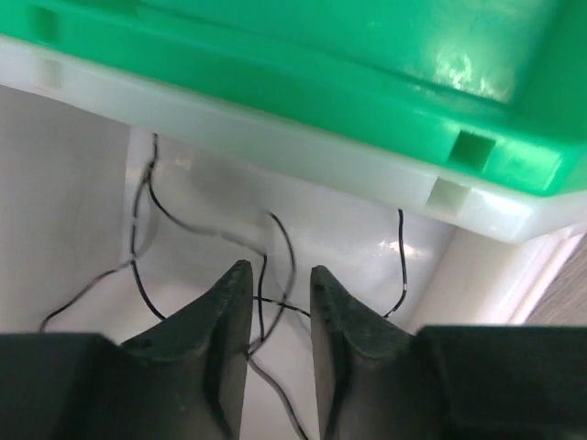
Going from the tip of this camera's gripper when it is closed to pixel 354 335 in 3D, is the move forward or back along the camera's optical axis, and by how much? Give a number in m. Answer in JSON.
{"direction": "back", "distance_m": 0.070}

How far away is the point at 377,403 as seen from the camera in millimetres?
53

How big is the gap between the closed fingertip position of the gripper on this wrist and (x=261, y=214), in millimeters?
33

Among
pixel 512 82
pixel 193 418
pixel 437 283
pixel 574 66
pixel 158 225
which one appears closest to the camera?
pixel 193 418

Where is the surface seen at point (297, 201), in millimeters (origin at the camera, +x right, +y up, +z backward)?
(2, 8, -168)

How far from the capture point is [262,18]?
14.2 cm

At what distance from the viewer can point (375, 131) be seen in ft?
0.25

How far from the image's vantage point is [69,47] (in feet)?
0.27

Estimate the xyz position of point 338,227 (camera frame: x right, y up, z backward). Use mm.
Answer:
(19, -3, -169)

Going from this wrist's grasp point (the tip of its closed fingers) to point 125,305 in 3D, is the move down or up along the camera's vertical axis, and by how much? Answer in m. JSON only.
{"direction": "down", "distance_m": 0.019}

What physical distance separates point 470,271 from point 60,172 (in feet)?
0.48

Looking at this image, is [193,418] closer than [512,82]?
Yes

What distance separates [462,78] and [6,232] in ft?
0.52

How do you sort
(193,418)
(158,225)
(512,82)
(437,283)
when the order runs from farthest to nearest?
1. (158,225)
2. (437,283)
3. (512,82)
4. (193,418)

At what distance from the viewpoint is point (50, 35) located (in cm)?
8.2

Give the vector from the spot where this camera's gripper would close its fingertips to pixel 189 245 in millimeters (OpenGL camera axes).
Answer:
(-44, 7, -38)

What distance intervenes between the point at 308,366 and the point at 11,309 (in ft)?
0.44

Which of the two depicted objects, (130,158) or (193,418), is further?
(130,158)

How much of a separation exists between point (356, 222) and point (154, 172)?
0.299ft

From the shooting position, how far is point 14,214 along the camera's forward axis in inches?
4.66

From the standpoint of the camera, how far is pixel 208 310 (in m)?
0.10

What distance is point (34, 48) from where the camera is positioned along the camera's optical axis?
0.275ft

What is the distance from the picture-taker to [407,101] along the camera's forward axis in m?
0.07

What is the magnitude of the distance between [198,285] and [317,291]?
0.320ft

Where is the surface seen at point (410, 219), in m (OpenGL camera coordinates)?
(0.047, 0.000, -0.162)

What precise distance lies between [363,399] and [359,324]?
0.112 feet
